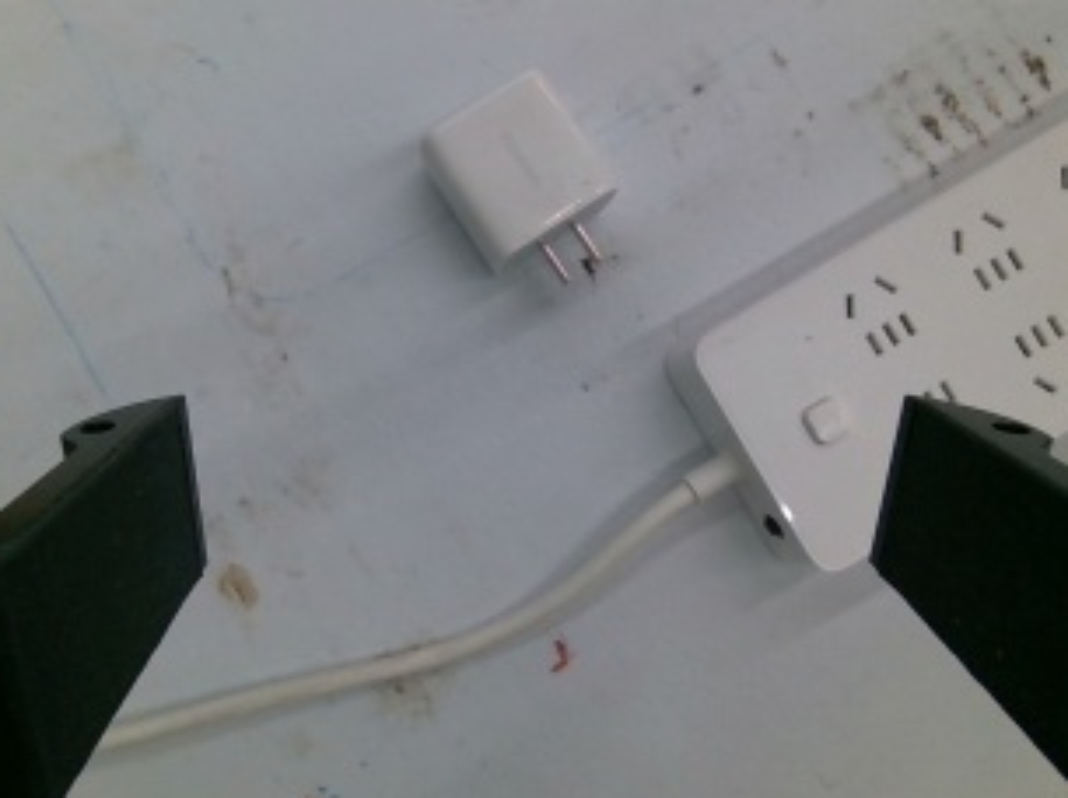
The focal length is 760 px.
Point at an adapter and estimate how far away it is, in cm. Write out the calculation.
Pixel: (523, 169)
Opposite edges: (463, 228), (591, 143)
Size in the image = √((591 − 463)² + (228 − 143)²) = 154 px
Real size ≈ 4.9 cm
Distance = focal length × real size / size in the image = 760 × 4.9 / 154 = 24.2 cm
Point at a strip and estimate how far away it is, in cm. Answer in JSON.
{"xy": [992, 295], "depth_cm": 24.2}
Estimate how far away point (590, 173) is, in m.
0.241
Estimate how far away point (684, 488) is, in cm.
24.9
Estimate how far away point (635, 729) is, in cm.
26.0
